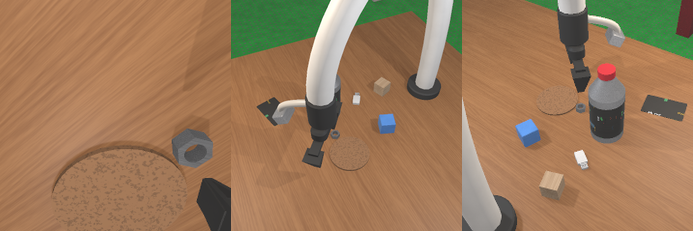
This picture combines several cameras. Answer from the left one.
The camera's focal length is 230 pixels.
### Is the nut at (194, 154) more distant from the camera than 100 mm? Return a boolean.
True

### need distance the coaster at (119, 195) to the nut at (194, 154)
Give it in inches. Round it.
Around 2 in.

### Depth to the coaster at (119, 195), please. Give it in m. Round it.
Around 0.15 m.

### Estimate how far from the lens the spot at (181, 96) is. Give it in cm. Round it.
Around 13 cm.

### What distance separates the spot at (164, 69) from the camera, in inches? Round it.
Around 5 in.

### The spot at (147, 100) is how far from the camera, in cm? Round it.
Around 13 cm.

